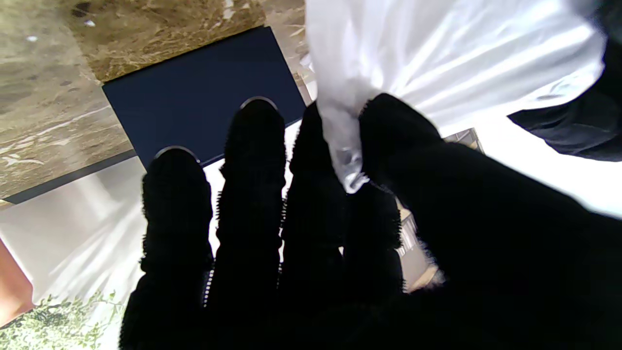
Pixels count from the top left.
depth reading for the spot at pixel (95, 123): 9.5 in
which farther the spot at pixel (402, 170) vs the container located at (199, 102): The container located at (199, 102)
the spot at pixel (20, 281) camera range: 15.0 in
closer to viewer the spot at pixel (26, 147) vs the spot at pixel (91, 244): The spot at pixel (26, 147)
